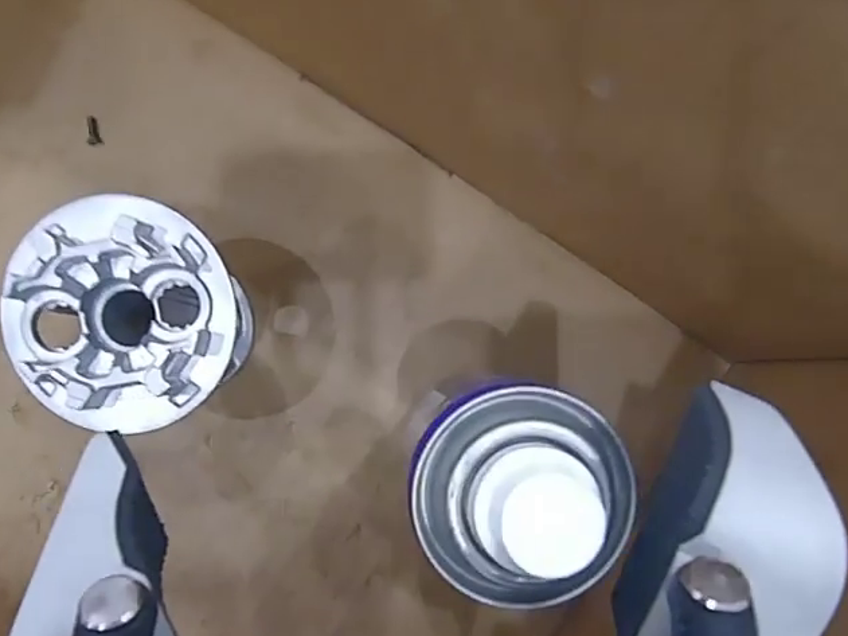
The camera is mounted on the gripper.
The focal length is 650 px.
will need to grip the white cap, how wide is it 2.4 cm
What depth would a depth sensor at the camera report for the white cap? 10.8 cm
